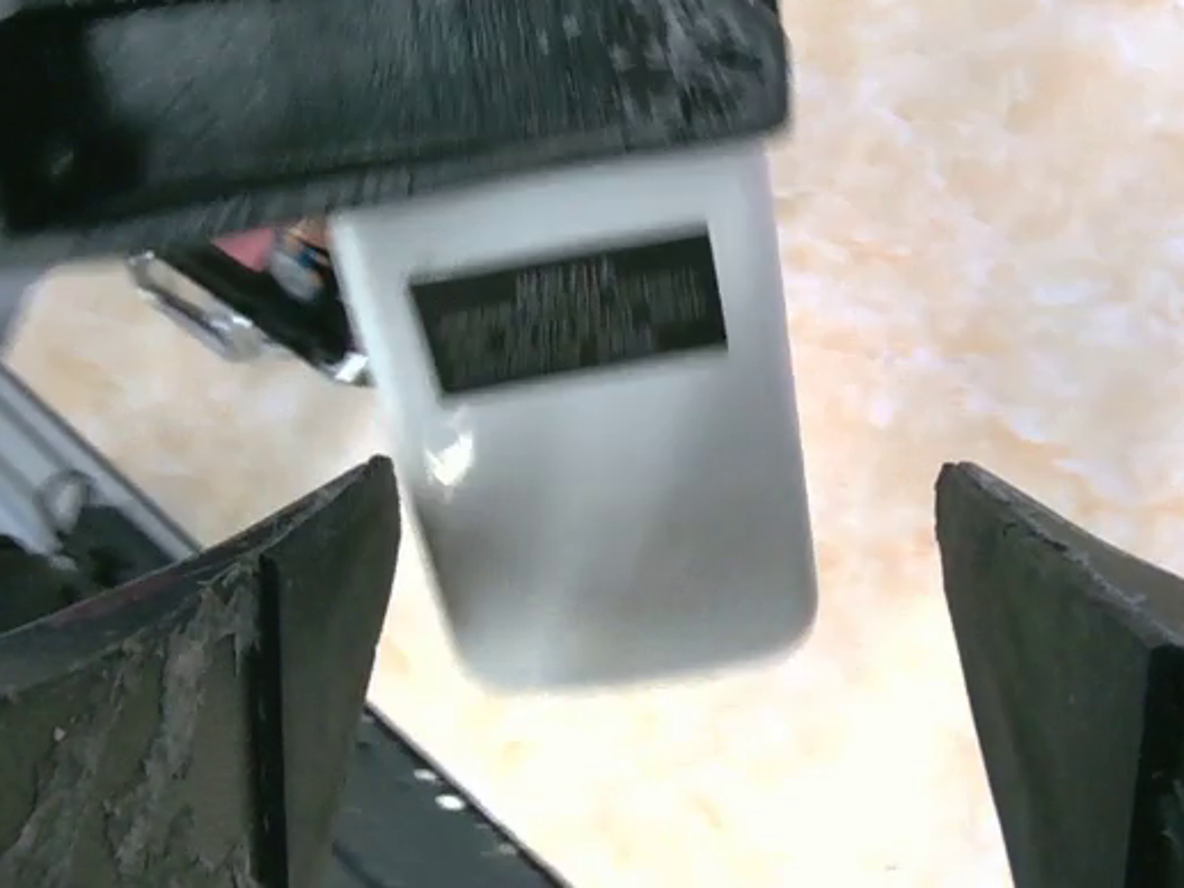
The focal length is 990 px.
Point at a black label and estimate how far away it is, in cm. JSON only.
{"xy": [601, 310], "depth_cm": 12.1}
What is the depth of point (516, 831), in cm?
44.1
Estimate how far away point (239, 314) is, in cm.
51.3
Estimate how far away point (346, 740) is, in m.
0.126
